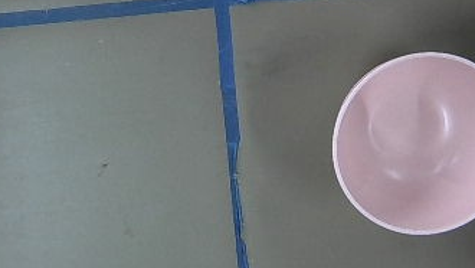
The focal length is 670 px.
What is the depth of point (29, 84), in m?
0.461
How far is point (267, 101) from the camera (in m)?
0.471
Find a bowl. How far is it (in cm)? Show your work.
Location: (426, 127)
Edges: (425, 52), (425, 234)
Span in the image = 234 - 52 = 182 px
Actual span ≈ 11.8 cm
Depth = focal length * actual span / span in the image = 670 * 11.8 / 182 = 43.4 cm
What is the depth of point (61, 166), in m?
0.472
